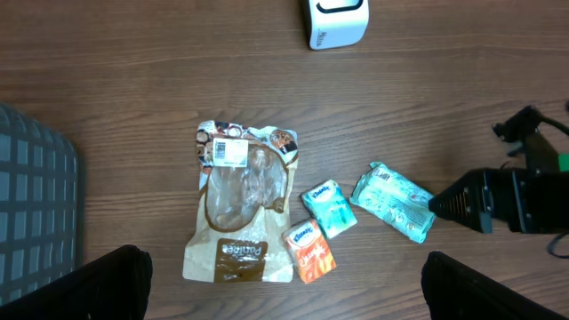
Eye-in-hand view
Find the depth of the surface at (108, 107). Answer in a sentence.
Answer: The range from the camera to the surface at (108, 107) is 43.8 cm.
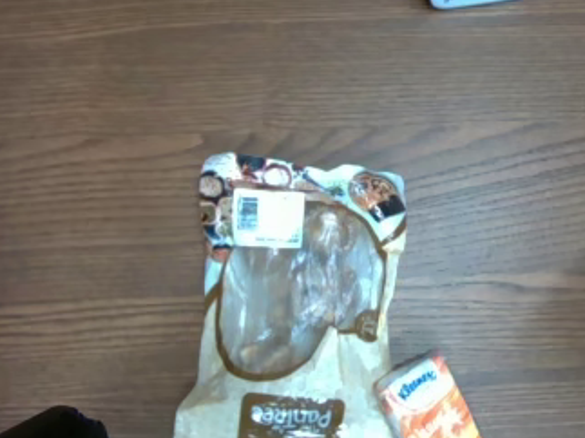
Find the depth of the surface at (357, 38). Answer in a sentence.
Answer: The range from the camera to the surface at (357, 38) is 46.9 cm.
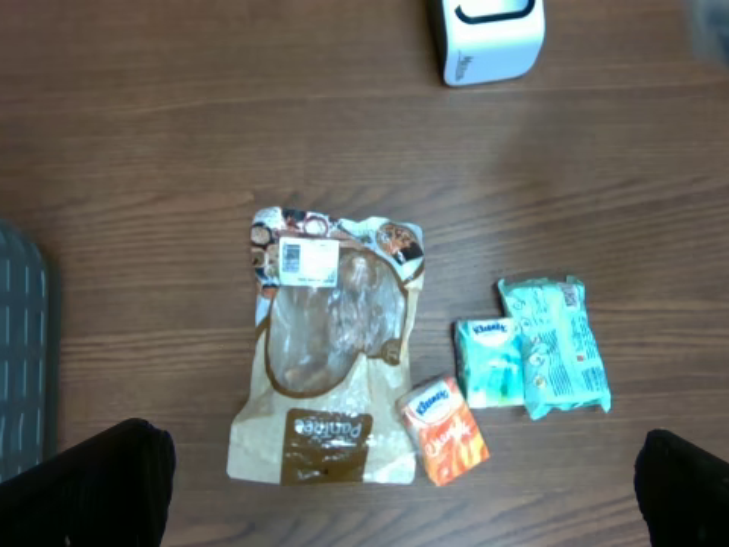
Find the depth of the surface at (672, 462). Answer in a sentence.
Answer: The range from the camera to the surface at (672, 462) is 8.0 cm.
